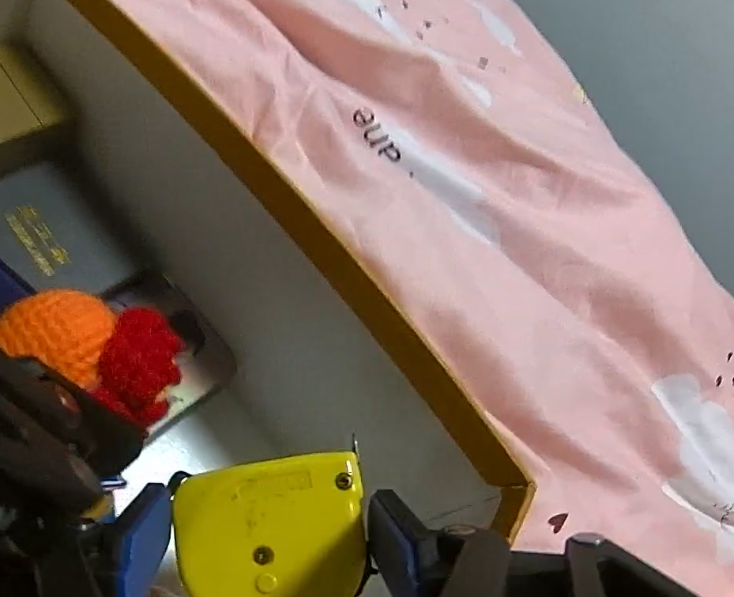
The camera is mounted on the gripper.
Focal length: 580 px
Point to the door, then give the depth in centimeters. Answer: I don't see the door anywhere in the frame.
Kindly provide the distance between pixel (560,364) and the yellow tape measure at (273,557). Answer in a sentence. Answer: The distance separating pixel (560,364) and the yellow tape measure at (273,557) is roughly 28.7 centimetres.
